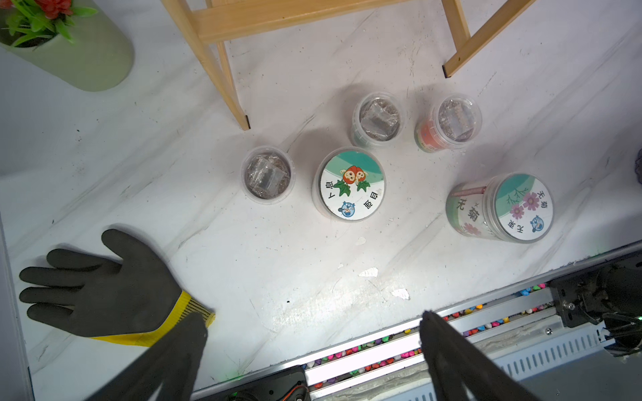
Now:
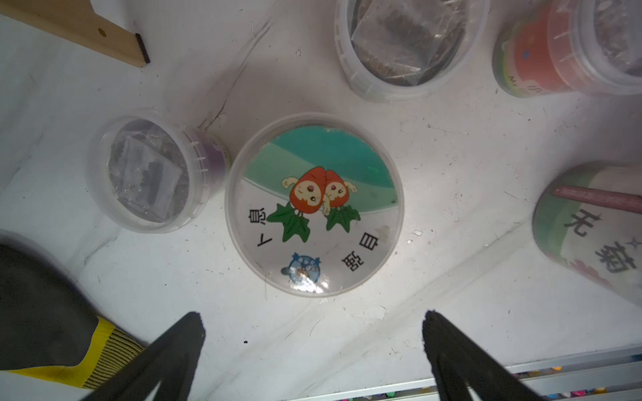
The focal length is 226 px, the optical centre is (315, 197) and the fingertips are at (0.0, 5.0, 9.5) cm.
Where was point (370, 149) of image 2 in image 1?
[373, 159]
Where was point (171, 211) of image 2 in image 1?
[276, 192]
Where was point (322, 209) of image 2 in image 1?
[355, 182]
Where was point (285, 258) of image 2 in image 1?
[340, 203]
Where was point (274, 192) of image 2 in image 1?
[336, 175]
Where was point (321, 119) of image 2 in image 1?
[353, 148]
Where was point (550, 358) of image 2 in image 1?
[473, 297]
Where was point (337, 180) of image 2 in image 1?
[361, 171]
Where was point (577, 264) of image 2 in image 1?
[465, 226]
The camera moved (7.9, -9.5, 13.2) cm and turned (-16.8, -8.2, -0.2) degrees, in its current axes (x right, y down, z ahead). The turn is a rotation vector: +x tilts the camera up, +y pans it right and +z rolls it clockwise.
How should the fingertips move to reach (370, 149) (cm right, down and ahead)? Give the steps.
In image 1: (373, 159)
Lens distortion: small
Without the rotation = (373, 159) rotated by (16.8, 8.2, 0.2) degrees = (418, 81)
Parallax in y = 81 - 149 = -68 px
Pixels from centre = 81 - 197 = -116 px
Depth = (focal length × move down - pixels from centre × move ahead) / parallax = (226 × (-9.5) - (-116) × 13.2) / (-68) = (-2147 - (-1531.2)) / (-68) = -615.8 / (-68) = 9.1 cm
Right of the camera = (x - centre x) × depth / focal length = (370 - 315) × 9.1 / 226 = 2.2 cm
Down from the camera = (y - centre y) × depth / focal length = (149 - 197) × 9.1 / 226 = -1.9 cm
Offset = (right, down, depth) - fingertips = (2.2, -1.9, 9.1) - (0.0, 5.0, 9.5) = (2.2, -6.9, -0.4) cm
Would closing now pinch that exact spot? no
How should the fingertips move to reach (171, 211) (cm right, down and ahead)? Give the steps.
In image 1: (276, 192)
Lens distortion: small
Without the rotation = (276, 192) rotated by (16.8, 8.2, 0.2) degrees = (308, 124)
Parallax in x = 308 - 171 = 137 px
Pixels from centre = 308 - 315 = -7 px
Depth = (focal length × move right - pixels from centre × move ahead) / parallax = (226 × 7.9 - (-7) × 13.2) / 137 = (1785.4 - (-92.4)) / 137 = 1877.8 / 137 = 13.7 cm
Right of the camera = (x - centre x) × depth / focal length = (171 - 315) × 13.7 / 226 = -8.7 cm
Down from the camera = (y - centre y) × depth / focal length = (211 - 197) × 13.7 / 226 = 0.8 cm
Offset = (right, down, depth) - fingertips = (-8.7, 0.8, 13.7) - (0.0, 5.0, 9.5) = (-8.7, -4.2, 4.2) cm
Would closing now pinch that exact spot? no
